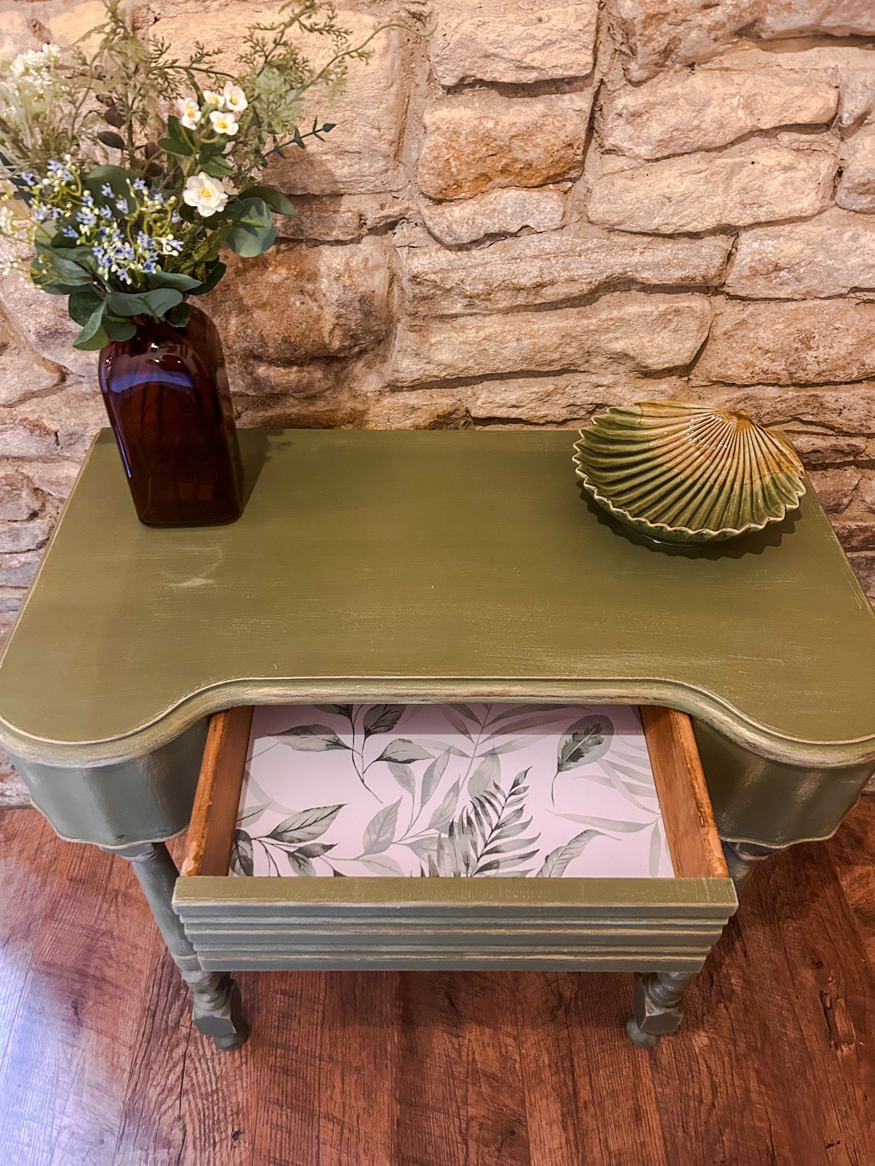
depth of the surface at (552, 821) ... 110.2 cm
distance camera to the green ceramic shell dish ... 106.3 cm
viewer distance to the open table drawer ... 91.9 cm
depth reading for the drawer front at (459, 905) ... 92.0 cm
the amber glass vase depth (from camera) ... 103.2 cm
